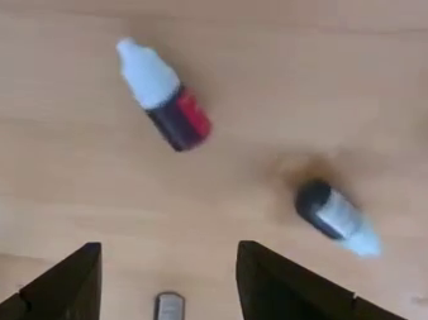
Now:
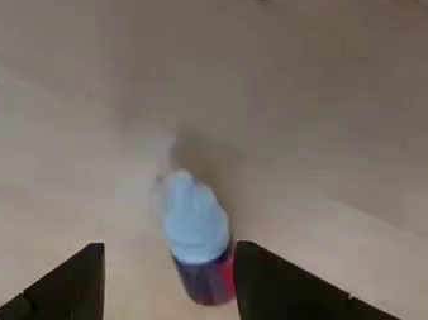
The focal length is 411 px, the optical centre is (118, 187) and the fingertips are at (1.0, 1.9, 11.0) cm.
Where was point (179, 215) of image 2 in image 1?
[131, 68]
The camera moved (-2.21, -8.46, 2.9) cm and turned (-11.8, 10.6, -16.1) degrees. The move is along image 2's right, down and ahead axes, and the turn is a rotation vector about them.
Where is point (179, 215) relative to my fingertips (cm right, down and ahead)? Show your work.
Match in image 1: (131, 68)
Lens distortion: small
Corrected for the turn = (131, 68) rotated by (11.8, -10.6, 16.1) degrees = (101, -33)
Disparity in y = -33 - 215 = -248 px
Pixels from centre = -33 - 187 = -220 px
Depth = (focal length * move down - pixels from centre * move ahead) / disparity = (411 * (-8.46) - (-220) * 2.9) / (-248) = (-3477.06 - (-638)) / (-248) = -2839.06 / (-248) = 11.4 cm
Right of the camera = (x - centre x) * depth / focal length = (179 - 118) * 11.4 / 411 = 1.7 cm
Down from the camera = (y - centre y) * depth / focal length = (215 - 187) * 11.4 / 411 = 0.8 cm
From the fingertips = (right, down, depth) - fingertips = (1.7, 0.8, 11.4) - (1.0, 1.9, 11.0) = (0.7, -1.1, 0.4) cm
Is that point where the fingertips would close? maybe
